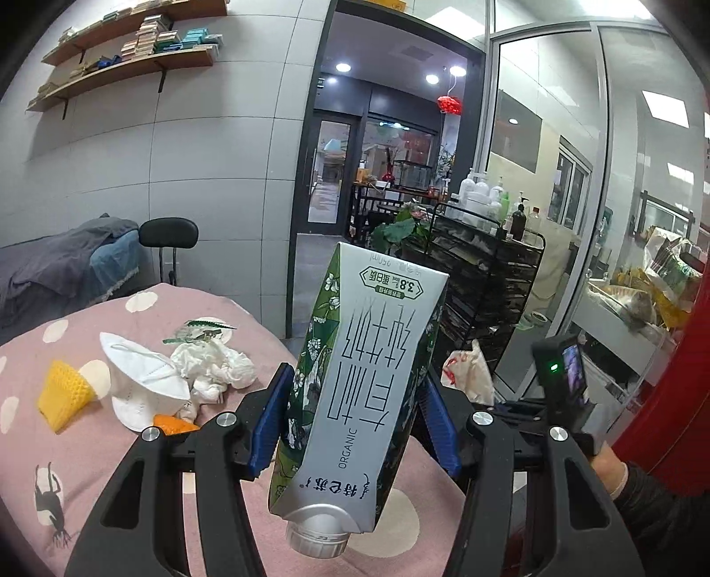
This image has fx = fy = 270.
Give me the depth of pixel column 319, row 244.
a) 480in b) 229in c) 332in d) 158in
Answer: d
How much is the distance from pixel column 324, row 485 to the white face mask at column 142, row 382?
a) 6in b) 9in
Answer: b
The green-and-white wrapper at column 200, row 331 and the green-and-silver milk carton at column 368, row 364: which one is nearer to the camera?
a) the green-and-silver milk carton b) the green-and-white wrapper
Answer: a
